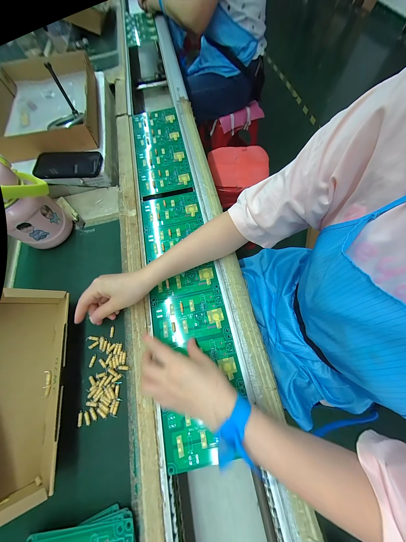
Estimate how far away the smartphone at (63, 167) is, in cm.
43.1
